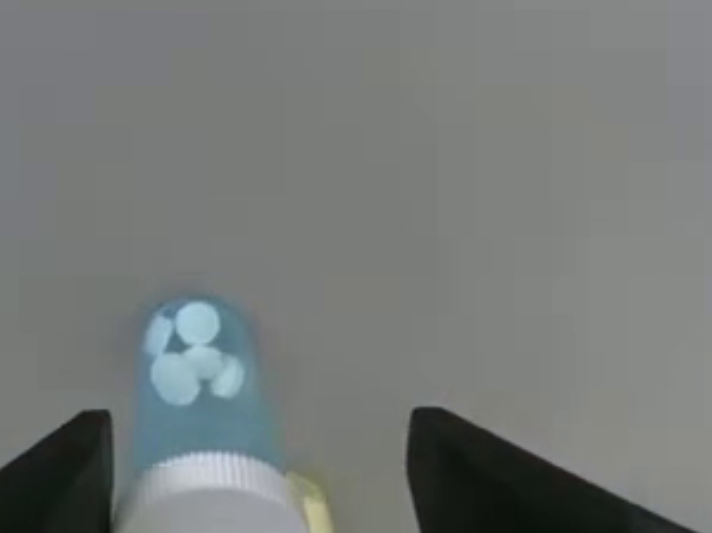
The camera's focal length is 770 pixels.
Question: What is the depth value of the surface at (406,98)? Answer in a sentence.
Answer: The distance from the camera to the surface at (406,98) is 0.142 m.

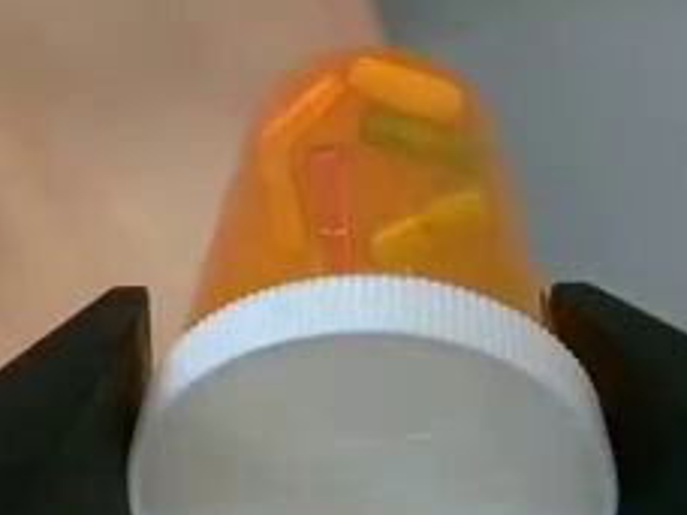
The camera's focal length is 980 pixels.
Question: What is the depth value of the shelf at (46,28)? Answer in a sentence.
Answer: The distance from the camera to the shelf at (46,28) is 0.161 m.

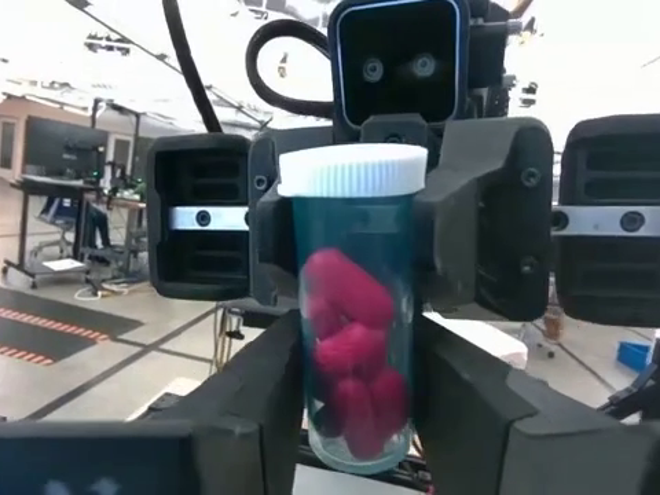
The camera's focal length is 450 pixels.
Question: What is the depth value of the surface at (98,327)? Answer in a sentence.
Answer: The distance from the camera to the surface at (98,327) is 3.319 m.

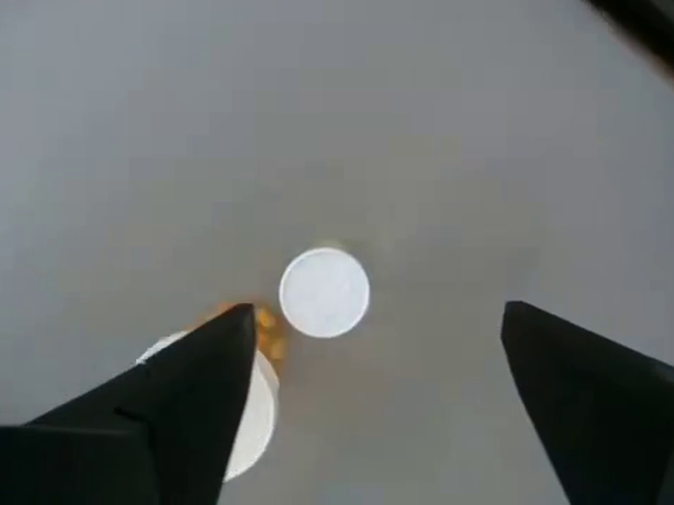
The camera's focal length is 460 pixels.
Question: What is the depth value of the small white-capped bottle at (326,293)? Answer in a sentence.
Answer: The distance from the camera to the small white-capped bottle at (326,293) is 0.135 m.

